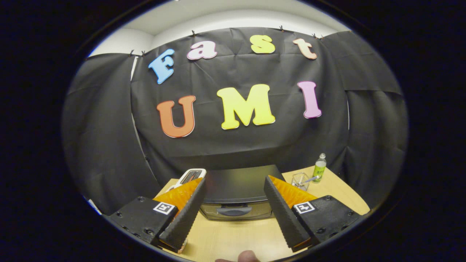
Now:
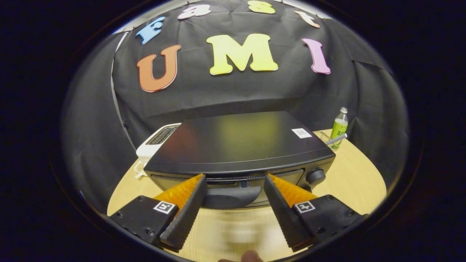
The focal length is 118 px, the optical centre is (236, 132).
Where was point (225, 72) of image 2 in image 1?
[233, 127]
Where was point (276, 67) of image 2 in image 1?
[273, 120]
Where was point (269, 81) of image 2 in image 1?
[268, 132]
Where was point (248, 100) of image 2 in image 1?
[251, 149]
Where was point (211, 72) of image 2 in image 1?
[222, 127]
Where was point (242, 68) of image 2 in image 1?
[247, 123]
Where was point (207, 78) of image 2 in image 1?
[219, 132]
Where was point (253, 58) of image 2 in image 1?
[256, 112]
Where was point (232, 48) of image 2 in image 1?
[238, 103]
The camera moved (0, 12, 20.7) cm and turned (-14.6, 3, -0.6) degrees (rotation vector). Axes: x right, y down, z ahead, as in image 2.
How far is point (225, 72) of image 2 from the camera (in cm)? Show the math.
Match in image 1: (233, 127)
Lens distortion: too large to triangulate
Estimated depth: about 51.6 cm
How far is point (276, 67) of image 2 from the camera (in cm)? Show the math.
Match in image 1: (273, 120)
Lens distortion: too large to triangulate
Estimated depth: about 50.6 cm
